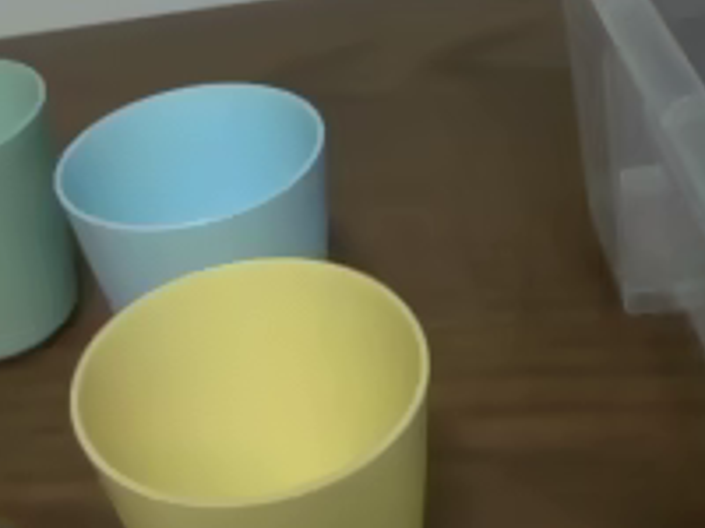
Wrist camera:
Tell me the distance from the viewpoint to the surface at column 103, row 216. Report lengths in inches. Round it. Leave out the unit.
13

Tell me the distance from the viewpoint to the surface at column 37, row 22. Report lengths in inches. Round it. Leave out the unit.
23

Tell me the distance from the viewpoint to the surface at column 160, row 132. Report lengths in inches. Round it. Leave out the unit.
14

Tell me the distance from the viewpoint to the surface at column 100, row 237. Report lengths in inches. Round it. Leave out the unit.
12

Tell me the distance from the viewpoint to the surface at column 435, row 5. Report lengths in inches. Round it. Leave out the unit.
22

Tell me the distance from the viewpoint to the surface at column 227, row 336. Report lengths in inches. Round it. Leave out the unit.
11

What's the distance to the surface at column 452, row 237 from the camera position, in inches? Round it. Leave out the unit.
16

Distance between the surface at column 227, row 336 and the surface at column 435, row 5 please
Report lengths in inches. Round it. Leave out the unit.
13

